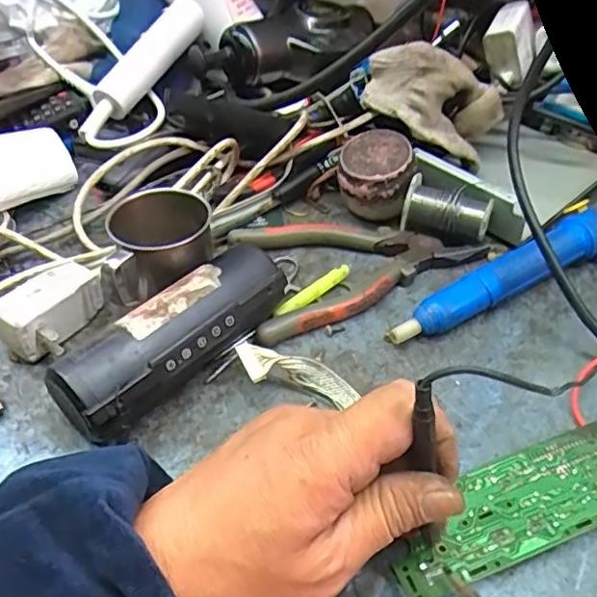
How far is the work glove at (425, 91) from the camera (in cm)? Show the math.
Opposite edges: (368, 57), (494, 125)
True size across the line of sight ~ 12.2 cm
Size in pixels = sqrt((494 - 368)**2 + (125 - 57)**2) = 143 px
Focal length ~ 590 px
Distance from the camera = focal length * true size / size in pixels = 590 * 12.2 / 143 = 50.3 cm
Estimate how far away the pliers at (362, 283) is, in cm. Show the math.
Opposite edges: (229, 235), (492, 248)
True size across the line of sight ~ 19.7 cm
Size in pixels = sqrt((492 - 229)**2 + (248 - 235)**2) = 263 px
Distance from the camera = focal length * true size / size in pixels = 590 * 19.7 / 263 = 44.2 cm
